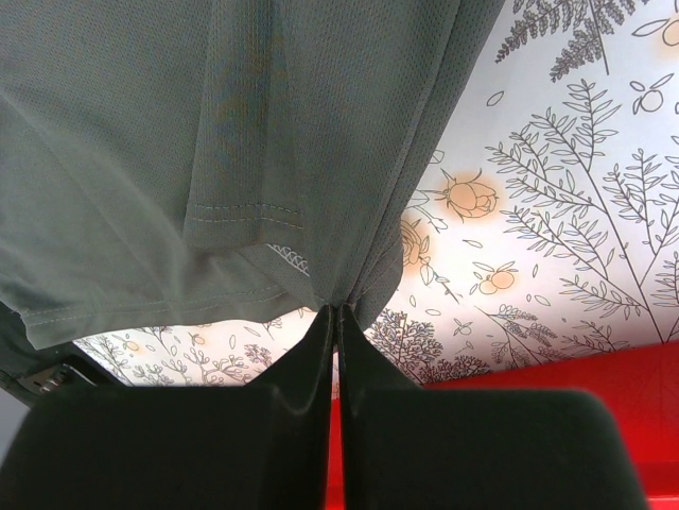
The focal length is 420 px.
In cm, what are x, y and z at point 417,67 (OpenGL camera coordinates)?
(2.2, 5.5, -11.8)

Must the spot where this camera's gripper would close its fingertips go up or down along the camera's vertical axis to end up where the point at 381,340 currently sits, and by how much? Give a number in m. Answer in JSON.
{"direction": "down", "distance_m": 0.025}

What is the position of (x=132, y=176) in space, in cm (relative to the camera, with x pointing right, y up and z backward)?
(-9.0, 3.6, -18.0)

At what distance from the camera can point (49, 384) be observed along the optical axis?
1.067ft

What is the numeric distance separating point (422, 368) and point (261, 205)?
129mm

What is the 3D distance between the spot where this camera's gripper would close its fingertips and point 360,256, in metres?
0.023

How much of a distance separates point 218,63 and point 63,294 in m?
0.185

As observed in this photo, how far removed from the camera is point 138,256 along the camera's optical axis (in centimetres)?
21.4

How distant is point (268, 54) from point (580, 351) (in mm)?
195

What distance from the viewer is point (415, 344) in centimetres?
22.4

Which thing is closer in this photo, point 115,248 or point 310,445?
point 310,445

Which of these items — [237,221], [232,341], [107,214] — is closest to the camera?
[237,221]

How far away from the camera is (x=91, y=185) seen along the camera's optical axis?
0.628ft

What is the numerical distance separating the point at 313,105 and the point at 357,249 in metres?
0.048

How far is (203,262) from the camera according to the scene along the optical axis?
20.5 centimetres

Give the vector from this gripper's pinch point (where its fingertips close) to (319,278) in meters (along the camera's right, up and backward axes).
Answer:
(-0.006, 0.012, -0.002)

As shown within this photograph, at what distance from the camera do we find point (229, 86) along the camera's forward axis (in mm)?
146

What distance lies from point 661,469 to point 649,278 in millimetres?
74

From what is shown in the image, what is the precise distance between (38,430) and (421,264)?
0.171m

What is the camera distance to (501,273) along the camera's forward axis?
0.610 ft

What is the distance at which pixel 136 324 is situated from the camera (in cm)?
25.2

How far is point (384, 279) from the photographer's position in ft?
0.518

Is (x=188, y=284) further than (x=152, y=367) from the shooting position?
No

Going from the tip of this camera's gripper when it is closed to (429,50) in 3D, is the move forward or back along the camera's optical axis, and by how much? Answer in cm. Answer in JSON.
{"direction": "back", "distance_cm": 3.3}

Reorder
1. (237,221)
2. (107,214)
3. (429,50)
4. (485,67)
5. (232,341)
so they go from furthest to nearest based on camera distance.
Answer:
(232,341) > (107,214) > (237,221) > (485,67) > (429,50)

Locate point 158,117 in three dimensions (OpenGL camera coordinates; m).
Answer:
(-0.073, 0.057, -0.166)

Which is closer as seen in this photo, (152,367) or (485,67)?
(485,67)
